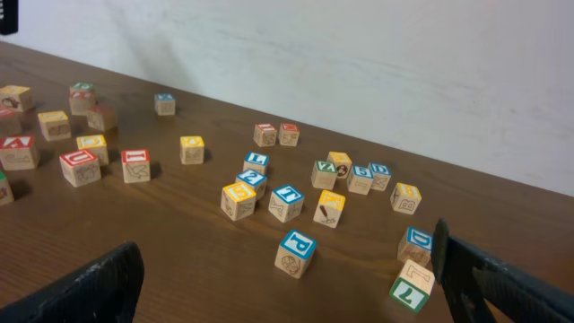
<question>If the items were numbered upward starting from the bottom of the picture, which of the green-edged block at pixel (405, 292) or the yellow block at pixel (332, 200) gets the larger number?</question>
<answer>the yellow block</answer>
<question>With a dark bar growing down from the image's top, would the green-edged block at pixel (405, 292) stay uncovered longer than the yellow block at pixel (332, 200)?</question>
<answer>yes</answer>
